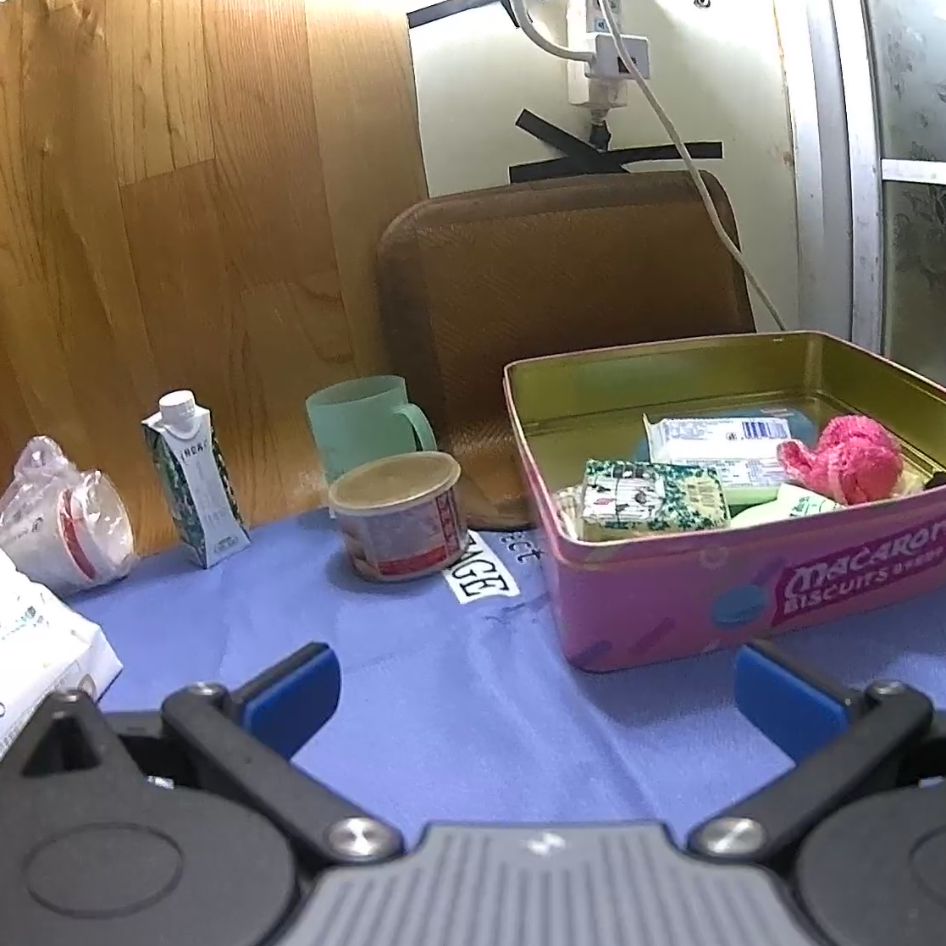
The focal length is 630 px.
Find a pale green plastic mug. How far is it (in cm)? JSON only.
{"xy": [366, 424], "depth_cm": 44.0}
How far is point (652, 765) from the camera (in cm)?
23.5
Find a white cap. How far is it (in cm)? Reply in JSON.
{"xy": [178, 408], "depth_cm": 39.8}
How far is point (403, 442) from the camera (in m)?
0.449
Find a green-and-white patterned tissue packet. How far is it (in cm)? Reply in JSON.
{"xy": [654, 500], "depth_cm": 32.3}
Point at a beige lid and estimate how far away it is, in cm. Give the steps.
Position in the image: (395, 478)
Edge pixels: (329, 497), (459, 466)
Size in the image = sqrt((459 - 329)^2 + (497 - 466)^2) = 134 px
Actual size: about 8.5 cm
Depth = focal length * actual size / size in the image = 630 * 8.5 / 134 = 40.0 cm
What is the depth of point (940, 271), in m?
0.524
